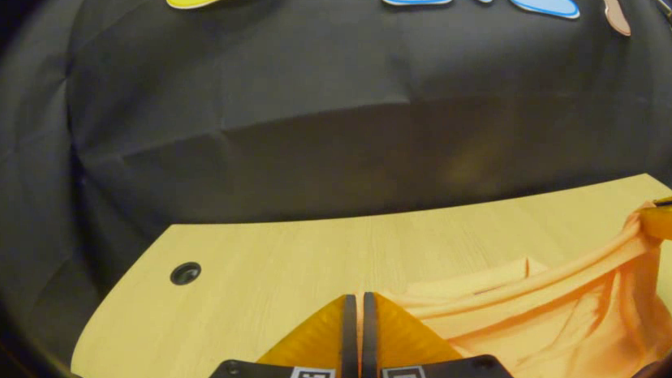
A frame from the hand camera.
The surface at (412, 122) appears at a camera distance of 0.34 meters.
The light wooden table at (260, 274) appears at a camera distance of 0.30 meters.
The surface at (341, 224) appears at a camera distance of 0.37 meters.
The surface at (224, 131) appears at a camera distance of 0.39 meters.
The surface at (237, 206) appears at a camera distance of 0.45 meters.
The surface at (248, 15) appears at a camera distance of 0.29 meters.
